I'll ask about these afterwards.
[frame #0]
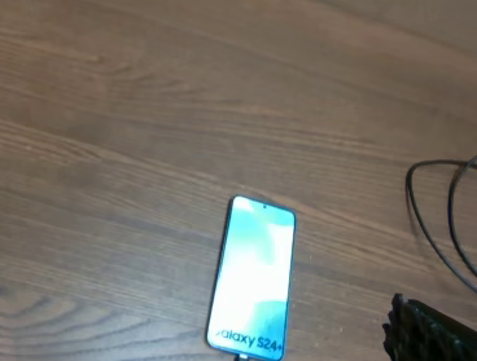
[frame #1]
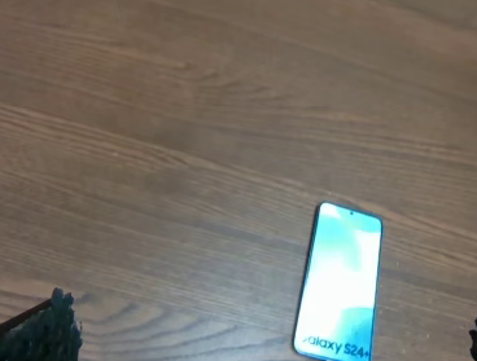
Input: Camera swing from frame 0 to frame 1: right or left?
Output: Left
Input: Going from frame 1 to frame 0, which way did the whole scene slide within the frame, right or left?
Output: Left
